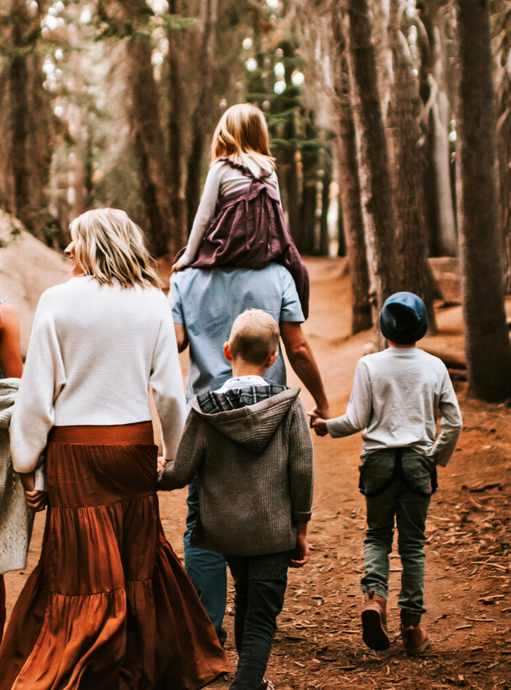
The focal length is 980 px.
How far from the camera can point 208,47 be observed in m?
25.7

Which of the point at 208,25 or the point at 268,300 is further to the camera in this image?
the point at 208,25

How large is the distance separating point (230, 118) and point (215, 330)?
1138 millimetres

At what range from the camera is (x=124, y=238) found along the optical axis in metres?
4.08

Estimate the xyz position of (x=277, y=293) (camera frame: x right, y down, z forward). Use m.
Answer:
(0.11, -0.26, 5.03)

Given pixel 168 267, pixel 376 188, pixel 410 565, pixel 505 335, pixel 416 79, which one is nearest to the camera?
pixel 410 565

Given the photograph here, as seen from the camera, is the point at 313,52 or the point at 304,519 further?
the point at 313,52

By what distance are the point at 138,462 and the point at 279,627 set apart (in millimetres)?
1986

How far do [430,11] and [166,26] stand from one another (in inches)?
342

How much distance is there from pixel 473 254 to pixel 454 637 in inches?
183

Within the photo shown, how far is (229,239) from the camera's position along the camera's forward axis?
194 inches

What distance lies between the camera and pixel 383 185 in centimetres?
1210

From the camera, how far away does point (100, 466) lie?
13.2 ft

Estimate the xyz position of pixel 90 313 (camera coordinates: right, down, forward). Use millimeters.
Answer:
(-663, -126, 3930)

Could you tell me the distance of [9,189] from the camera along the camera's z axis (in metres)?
21.9

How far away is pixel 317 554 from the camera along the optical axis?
6961 millimetres

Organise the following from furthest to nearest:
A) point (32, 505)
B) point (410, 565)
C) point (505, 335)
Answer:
point (505, 335) → point (410, 565) → point (32, 505)

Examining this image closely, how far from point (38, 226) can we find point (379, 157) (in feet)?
30.7

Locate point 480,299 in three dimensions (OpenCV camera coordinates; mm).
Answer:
(2058, -427, 9116)

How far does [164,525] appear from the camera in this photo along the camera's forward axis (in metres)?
7.61

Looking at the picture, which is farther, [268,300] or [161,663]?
[268,300]

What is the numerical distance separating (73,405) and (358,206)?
1225 centimetres

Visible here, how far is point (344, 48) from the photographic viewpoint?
1390 cm
